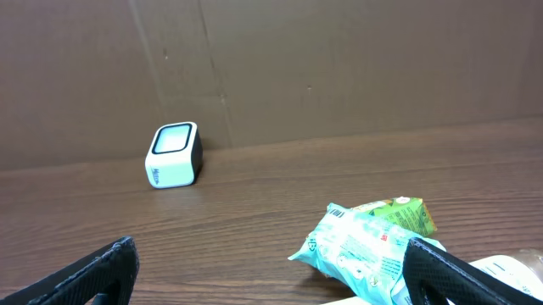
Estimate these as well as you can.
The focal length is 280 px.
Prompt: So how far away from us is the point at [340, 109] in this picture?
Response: Approximately 23.6 in.

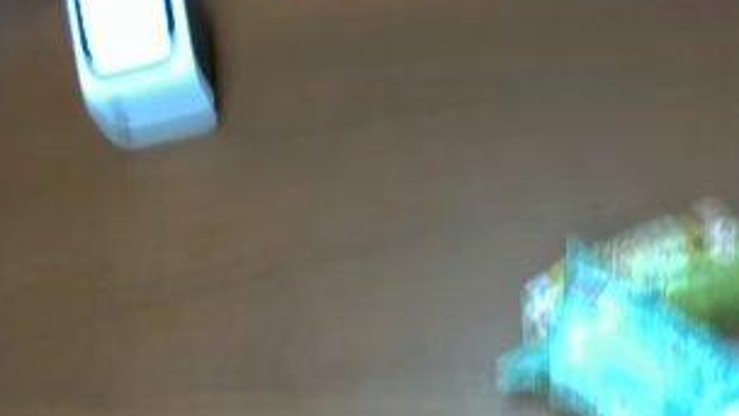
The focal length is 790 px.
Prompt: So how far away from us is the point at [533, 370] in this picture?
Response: Approximately 17.0 in.

